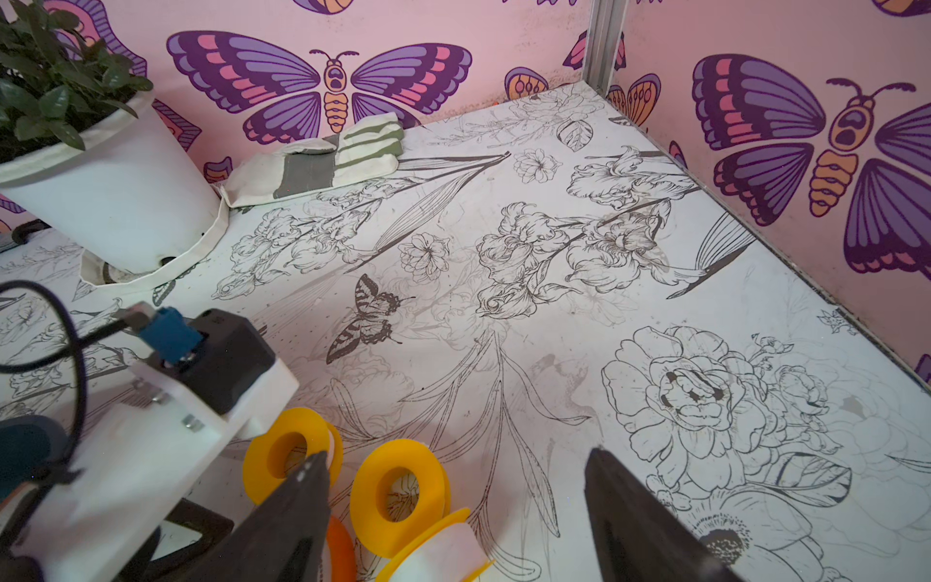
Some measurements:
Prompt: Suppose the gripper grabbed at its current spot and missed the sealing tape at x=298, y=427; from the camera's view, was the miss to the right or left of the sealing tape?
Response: Right.

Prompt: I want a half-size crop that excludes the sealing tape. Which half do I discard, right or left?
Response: Left.

